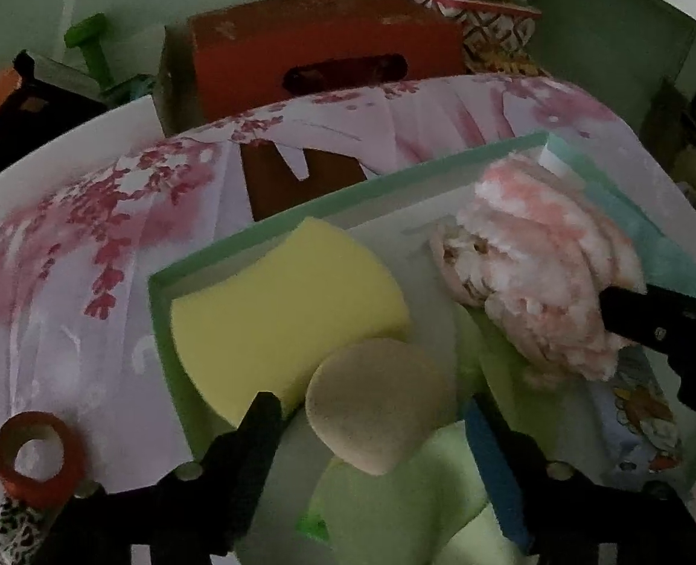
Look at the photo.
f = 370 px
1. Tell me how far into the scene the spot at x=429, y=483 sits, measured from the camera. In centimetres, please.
11.7
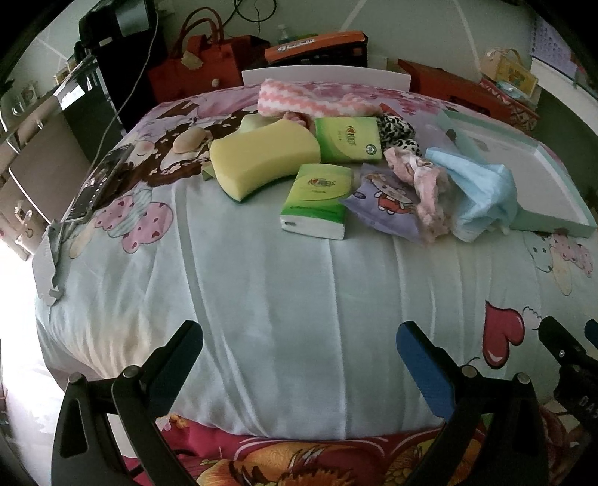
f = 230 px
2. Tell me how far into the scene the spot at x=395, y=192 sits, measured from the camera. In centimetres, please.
14.7
